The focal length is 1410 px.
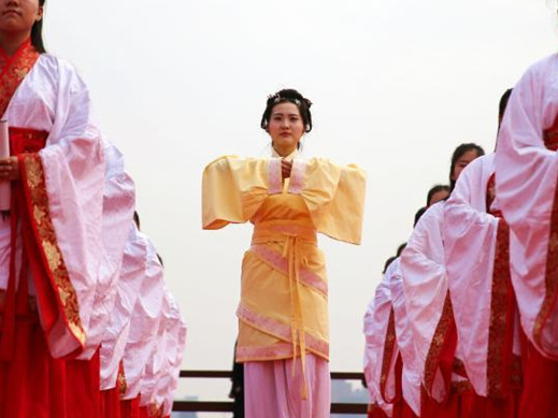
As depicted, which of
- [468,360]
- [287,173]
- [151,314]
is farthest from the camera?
[151,314]

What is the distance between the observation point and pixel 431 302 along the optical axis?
9.05 m

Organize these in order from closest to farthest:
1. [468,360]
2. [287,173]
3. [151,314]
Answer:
[468,360], [287,173], [151,314]

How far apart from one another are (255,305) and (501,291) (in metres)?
1.90

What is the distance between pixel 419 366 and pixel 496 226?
3.19m

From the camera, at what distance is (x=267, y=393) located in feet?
27.4

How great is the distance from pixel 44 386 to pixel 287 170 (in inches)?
110

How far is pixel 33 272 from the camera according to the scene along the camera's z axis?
6013mm

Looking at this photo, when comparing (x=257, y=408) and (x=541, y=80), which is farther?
(x=257, y=408)

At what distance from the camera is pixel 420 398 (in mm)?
9737

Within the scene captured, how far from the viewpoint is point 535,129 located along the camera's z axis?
607 cm

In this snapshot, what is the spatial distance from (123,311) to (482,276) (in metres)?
4.20

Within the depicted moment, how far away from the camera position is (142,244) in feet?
38.0

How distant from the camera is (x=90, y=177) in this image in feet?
20.9

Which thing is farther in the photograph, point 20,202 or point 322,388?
point 322,388

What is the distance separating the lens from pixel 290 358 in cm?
831

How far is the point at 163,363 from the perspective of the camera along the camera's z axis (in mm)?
14445

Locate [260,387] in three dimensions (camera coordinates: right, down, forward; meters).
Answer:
(-0.11, 1.06, 8.35)

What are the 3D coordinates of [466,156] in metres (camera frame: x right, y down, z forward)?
(1.19, -0.33, 8.92)

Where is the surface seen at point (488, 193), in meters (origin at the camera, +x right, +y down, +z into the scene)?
(1.10, -0.08, 7.39)

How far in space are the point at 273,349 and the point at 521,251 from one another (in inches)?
104

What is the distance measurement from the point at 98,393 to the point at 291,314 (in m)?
1.27

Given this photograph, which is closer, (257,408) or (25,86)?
(25,86)
